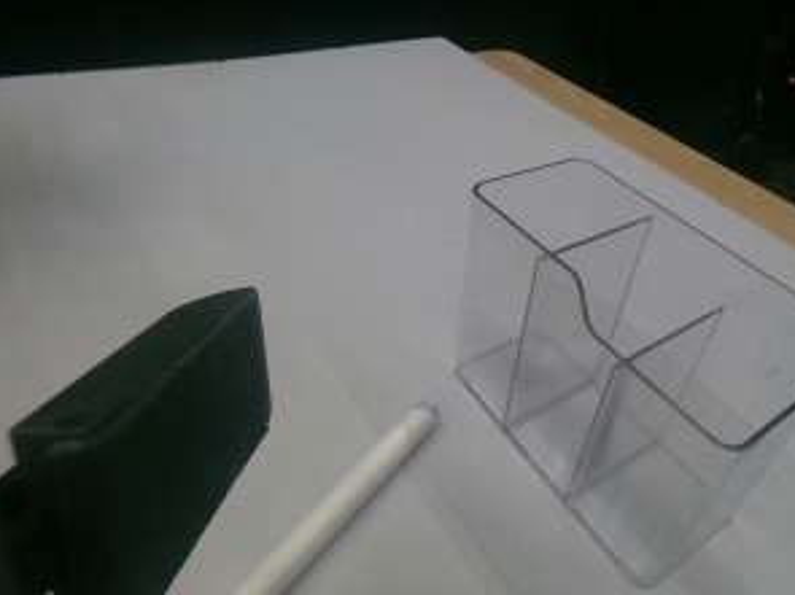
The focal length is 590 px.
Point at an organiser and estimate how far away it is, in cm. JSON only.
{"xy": [572, 313], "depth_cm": 19.1}
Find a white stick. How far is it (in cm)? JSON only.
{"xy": [295, 553], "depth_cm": 19.7}
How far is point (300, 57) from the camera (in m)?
0.599
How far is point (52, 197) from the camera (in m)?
0.357
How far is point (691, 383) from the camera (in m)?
0.232
